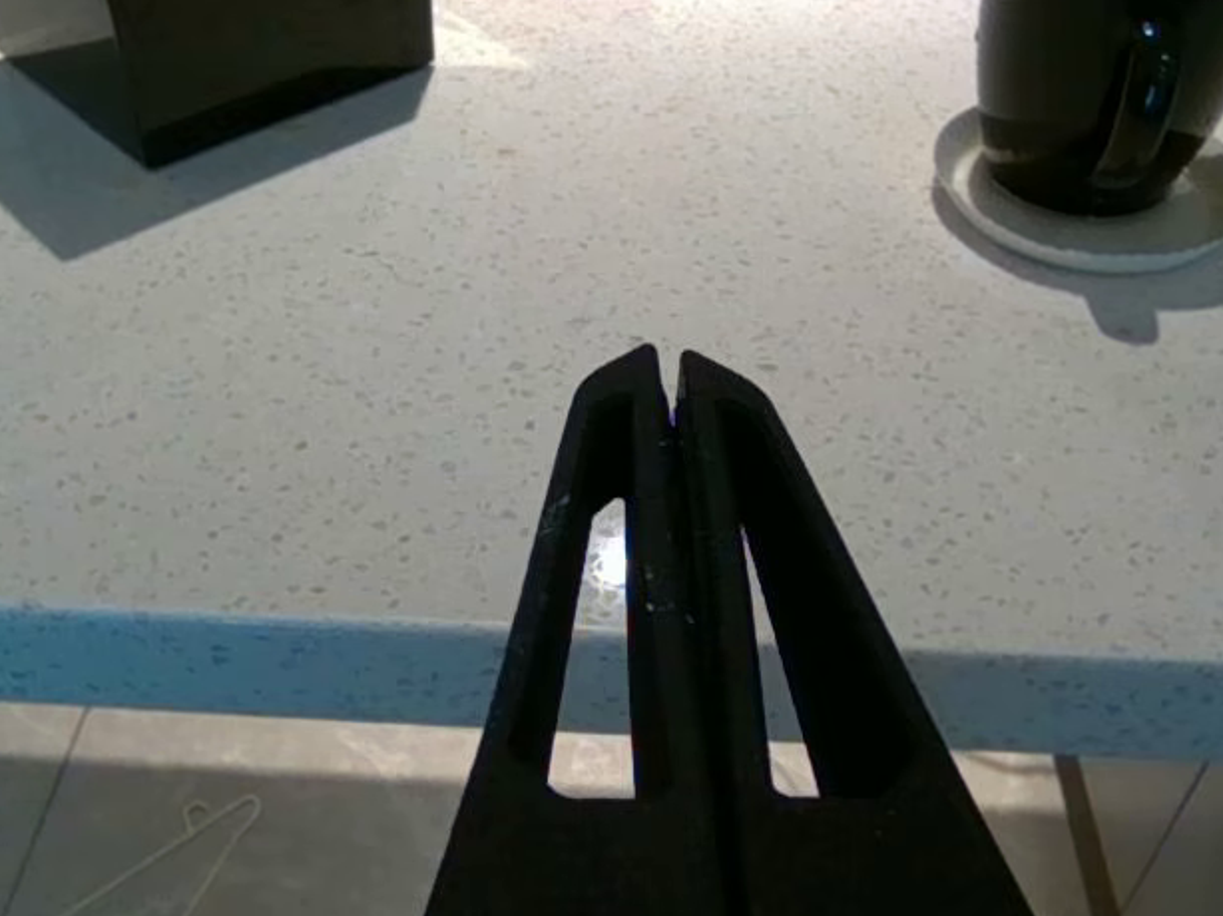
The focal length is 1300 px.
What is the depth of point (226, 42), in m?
0.476
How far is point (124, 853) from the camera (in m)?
1.250
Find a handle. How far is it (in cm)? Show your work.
Location: (1144, 106)
Endpoints: (1120, 187), (1163, 28)
Size in the image = √((1163 − 1120)² + (187 − 28)²) = 165 px
Physical size ≈ 5.0 cm
Depth = focal length × physical size / size in the image = 1300 × 5.0 / 165 = 39.4 cm
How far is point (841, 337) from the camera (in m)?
0.405
